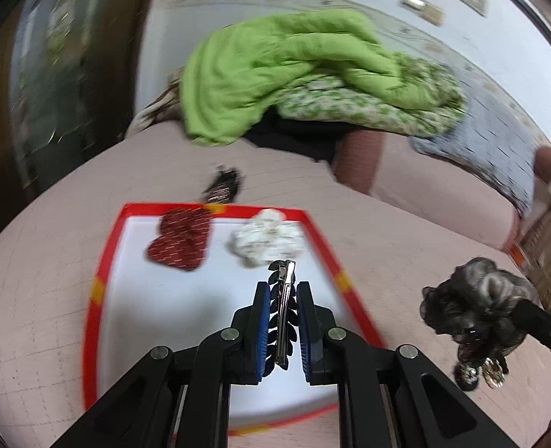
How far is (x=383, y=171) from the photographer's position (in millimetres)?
552

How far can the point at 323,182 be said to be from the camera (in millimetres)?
529

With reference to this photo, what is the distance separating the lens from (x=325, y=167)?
61.6 centimetres

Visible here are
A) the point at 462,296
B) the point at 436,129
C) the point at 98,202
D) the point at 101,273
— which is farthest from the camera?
the point at 436,129

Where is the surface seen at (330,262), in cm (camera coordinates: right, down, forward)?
(6.9, 4.8, 28.4)

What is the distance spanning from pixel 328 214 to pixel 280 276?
319 mm

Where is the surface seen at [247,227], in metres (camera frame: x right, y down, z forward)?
(-0.035, 0.004, 0.291)

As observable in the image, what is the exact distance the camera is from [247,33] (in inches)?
19.19

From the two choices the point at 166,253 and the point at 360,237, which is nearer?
the point at 166,253

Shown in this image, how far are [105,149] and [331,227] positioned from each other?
3.007 ft

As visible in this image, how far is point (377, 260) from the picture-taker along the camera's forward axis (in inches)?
13.80

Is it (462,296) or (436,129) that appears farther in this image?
(436,129)

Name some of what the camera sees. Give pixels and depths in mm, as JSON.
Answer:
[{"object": "black hair clip", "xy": [284, 316], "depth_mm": 107}, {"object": "red-rimmed tray", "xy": [97, 290], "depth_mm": 163}]

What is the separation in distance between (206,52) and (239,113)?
0.826 ft

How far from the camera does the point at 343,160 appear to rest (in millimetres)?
591

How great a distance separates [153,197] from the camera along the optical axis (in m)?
0.33

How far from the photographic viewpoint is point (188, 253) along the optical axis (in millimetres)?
227

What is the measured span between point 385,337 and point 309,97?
1.825 feet
